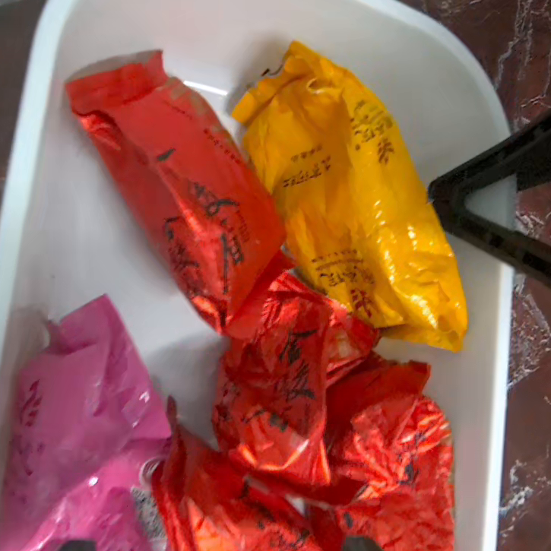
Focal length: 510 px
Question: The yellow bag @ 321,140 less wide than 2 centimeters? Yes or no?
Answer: No

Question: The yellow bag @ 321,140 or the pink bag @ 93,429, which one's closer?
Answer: The pink bag

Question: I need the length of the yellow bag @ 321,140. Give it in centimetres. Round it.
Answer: 11 centimeters

